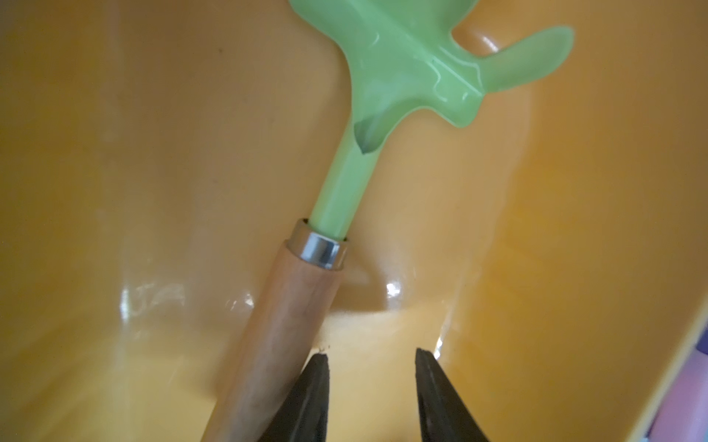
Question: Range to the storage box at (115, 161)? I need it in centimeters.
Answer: 6.7 cm.

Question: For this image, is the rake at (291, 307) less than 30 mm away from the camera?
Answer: Nope.

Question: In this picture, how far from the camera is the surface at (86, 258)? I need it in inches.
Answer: 2.8 in.

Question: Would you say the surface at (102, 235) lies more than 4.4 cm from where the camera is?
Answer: Yep.

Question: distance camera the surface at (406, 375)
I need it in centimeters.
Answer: 11.8 cm.

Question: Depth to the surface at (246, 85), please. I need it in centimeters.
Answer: 7.1 cm.

